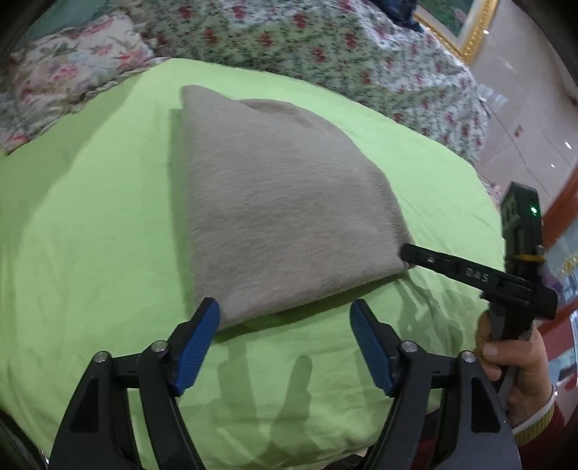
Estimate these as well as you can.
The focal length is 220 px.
<question>Where along the depth axis is the folded beige knit garment near column 282, row 213, counting from the camera in cm? Answer in JSON.</question>
<answer>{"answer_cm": 15}</answer>
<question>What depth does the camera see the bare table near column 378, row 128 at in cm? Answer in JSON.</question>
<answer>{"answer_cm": null}</answer>
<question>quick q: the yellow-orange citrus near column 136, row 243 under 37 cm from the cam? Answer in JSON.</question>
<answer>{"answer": null}</answer>
<question>Tell me the distance between the camera and pixel column 149, row 154. Use cm. Answer in JSON.</question>
<answer>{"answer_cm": 21}</answer>
